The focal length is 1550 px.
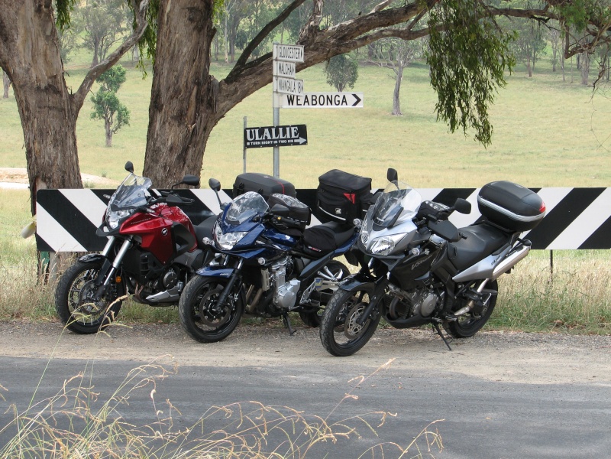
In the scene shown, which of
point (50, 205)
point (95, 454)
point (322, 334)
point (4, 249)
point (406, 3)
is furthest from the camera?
point (4, 249)

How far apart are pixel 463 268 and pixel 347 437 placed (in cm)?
543

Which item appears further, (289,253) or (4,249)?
(4,249)

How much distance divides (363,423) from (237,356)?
3652 mm

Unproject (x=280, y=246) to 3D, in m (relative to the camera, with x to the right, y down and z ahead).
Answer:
(-0.23, 0.16, 14.44)

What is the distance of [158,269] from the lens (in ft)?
48.1

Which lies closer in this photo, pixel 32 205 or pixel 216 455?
pixel 216 455

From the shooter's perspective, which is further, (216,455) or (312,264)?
(312,264)

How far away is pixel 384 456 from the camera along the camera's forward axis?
8.47m

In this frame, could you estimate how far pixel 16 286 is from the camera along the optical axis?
53.8ft

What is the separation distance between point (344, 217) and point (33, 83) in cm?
507

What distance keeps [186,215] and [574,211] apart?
4.12 meters

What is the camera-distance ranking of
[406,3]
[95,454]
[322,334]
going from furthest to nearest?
[406,3] > [322,334] > [95,454]

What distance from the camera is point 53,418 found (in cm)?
914

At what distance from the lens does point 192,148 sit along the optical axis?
19731 mm

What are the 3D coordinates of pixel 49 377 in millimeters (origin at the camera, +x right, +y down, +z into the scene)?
(-1865, 1076, 11304)

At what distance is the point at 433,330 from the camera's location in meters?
14.8

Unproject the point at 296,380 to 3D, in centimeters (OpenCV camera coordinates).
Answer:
(-6, 111, 1144)

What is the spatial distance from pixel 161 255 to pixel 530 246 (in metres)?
3.59

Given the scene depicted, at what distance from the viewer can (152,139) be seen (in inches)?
772

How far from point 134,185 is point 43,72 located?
417cm

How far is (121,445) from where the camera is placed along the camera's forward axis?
8.60 meters

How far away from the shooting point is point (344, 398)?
9895mm
